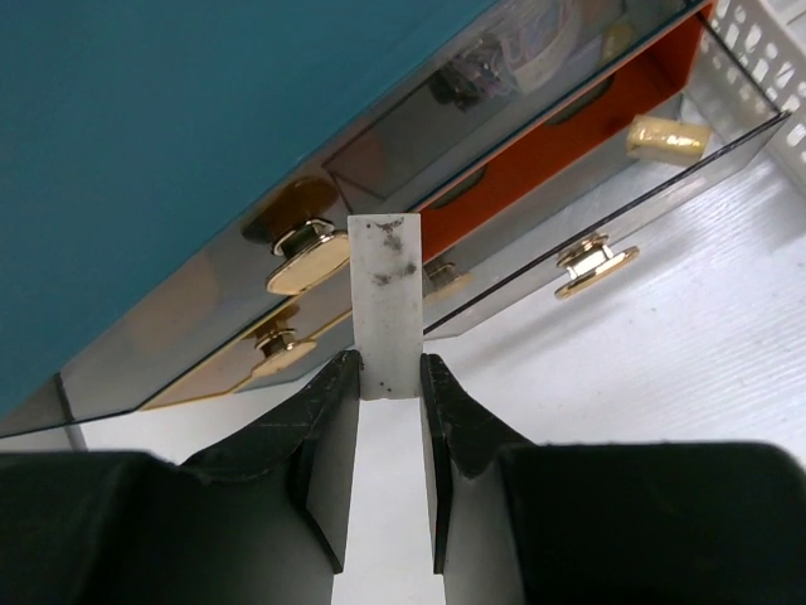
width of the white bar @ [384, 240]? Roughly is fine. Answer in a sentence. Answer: My estimate is 19 mm.
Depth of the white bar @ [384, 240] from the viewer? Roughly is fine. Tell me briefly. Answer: Roughly 133 mm from the viewpoint.
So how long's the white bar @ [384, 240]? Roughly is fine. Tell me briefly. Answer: around 53 mm
